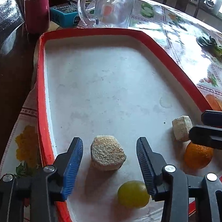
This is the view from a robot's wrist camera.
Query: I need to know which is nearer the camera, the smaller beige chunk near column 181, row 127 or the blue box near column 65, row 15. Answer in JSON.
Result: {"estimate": "smaller beige chunk"}
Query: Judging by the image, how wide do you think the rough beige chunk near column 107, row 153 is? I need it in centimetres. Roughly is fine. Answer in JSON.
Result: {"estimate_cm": 3}
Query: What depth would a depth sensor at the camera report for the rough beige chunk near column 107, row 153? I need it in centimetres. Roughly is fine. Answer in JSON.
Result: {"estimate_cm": 11}
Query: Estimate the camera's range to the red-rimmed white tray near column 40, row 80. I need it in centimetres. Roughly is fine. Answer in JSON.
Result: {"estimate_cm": 15}
